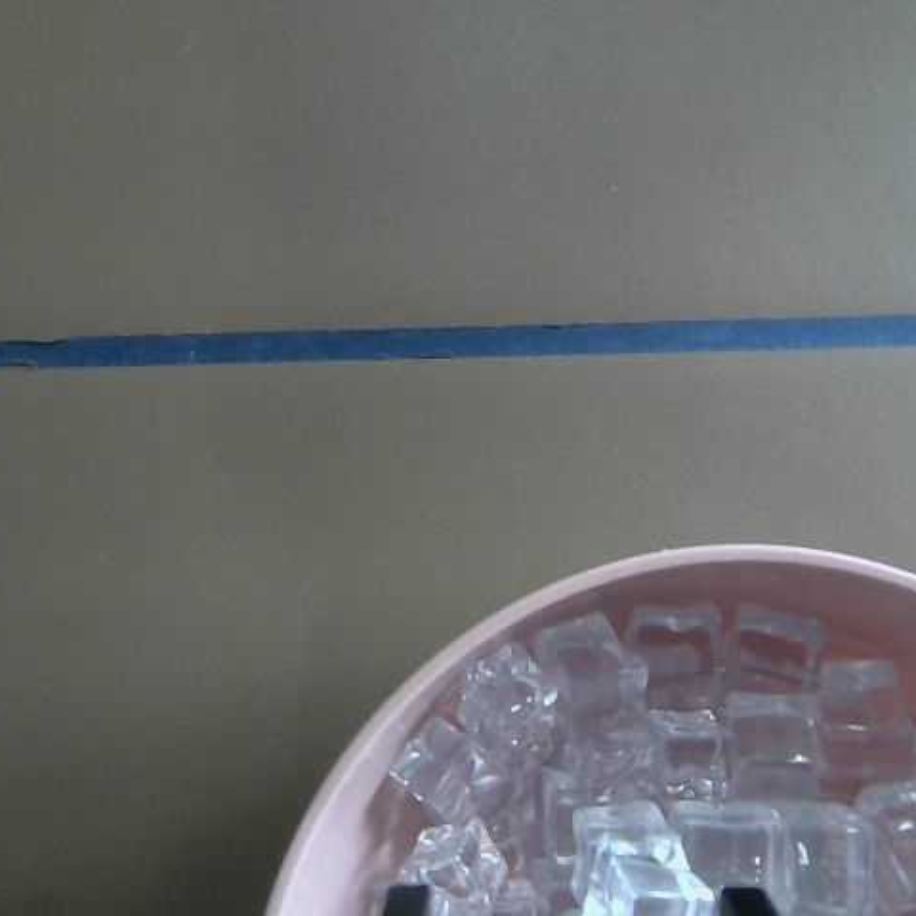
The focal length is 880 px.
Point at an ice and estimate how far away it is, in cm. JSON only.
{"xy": [773, 644], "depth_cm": 22.6}
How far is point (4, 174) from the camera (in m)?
0.290
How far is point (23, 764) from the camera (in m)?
0.276
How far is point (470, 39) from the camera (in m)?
0.293
